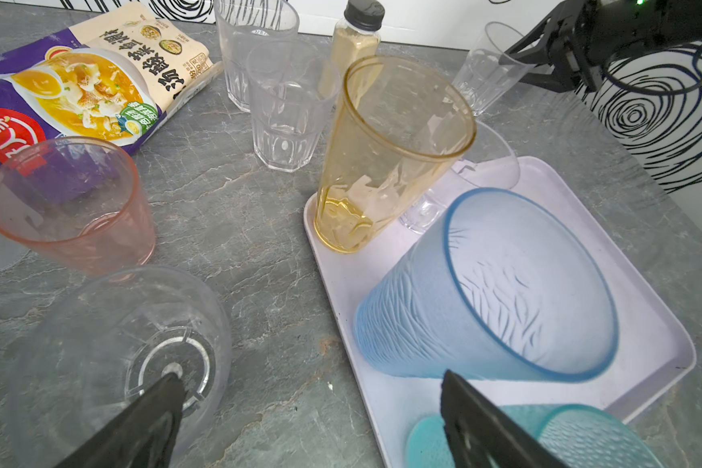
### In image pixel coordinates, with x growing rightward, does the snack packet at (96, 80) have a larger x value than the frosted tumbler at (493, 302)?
no

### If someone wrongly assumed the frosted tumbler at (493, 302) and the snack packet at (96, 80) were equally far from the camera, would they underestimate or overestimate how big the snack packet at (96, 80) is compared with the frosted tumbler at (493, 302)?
underestimate

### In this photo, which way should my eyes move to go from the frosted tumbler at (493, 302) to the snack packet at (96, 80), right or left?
left

